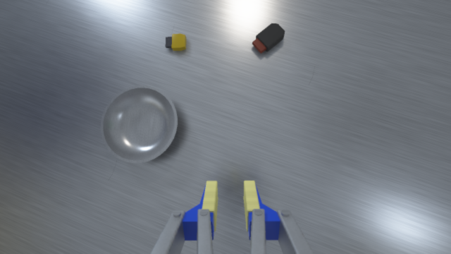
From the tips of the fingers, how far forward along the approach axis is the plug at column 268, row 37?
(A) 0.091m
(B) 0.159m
B
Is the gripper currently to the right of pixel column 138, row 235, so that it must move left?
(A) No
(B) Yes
B
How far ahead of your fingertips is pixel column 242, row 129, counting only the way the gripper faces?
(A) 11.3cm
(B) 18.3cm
A
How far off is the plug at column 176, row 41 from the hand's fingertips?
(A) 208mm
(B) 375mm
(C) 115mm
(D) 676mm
A
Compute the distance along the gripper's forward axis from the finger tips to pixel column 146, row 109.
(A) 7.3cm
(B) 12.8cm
B
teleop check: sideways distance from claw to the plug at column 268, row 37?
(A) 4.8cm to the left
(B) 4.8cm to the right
B
